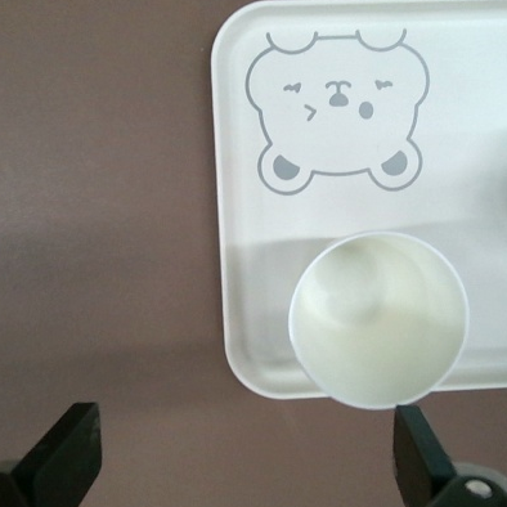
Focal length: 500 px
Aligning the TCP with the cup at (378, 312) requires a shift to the right.
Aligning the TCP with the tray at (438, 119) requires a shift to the right.
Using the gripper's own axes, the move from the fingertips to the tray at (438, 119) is 0.101m to the right, 0.122m up and 0.131m forward.
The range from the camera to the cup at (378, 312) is 0.293m.
